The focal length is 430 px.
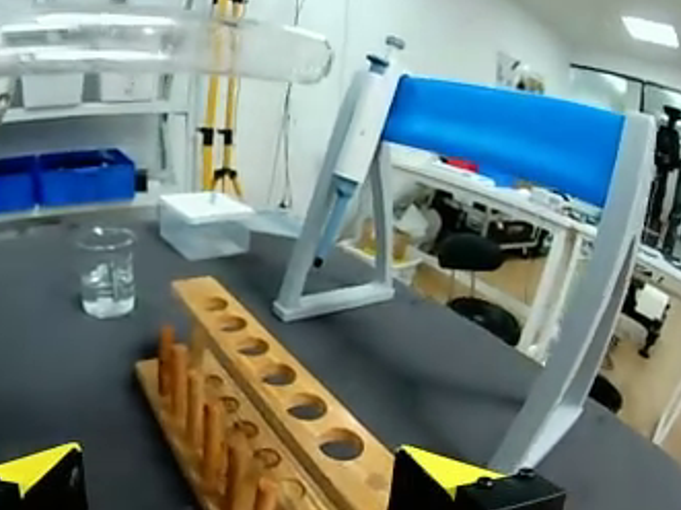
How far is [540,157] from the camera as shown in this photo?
285 millimetres

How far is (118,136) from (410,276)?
1.79 meters

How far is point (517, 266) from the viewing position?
346.8 centimetres

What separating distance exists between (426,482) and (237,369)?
165 millimetres

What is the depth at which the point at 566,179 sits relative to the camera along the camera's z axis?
0.884 feet

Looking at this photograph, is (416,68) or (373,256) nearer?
(373,256)

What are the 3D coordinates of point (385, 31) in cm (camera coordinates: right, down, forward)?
(41.8, -167.7, 298.0)

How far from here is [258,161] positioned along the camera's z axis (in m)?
2.64

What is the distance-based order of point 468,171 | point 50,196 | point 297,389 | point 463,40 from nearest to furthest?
point 297,389, point 50,196, point 468,171, point 463,40

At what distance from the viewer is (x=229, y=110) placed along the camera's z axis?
78.73 inches

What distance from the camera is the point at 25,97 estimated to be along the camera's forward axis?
1256 millimetres

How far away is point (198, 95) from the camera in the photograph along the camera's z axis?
1.75 meters

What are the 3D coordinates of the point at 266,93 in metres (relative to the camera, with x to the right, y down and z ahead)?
(-0.414, -0.998, 2.517)

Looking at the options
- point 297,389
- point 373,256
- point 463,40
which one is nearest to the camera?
point 297,389

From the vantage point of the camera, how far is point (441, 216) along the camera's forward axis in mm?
3382

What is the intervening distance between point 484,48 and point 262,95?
8.268ft

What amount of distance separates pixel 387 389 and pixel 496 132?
0.23 metres

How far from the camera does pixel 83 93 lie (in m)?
1.46

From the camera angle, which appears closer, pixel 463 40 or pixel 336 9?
pixel 336 9

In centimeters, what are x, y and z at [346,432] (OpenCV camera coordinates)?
(0.6, 8.5, 19.9)

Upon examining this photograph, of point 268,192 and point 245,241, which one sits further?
point 268,192

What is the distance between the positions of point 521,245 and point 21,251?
3.67m

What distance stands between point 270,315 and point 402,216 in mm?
2688
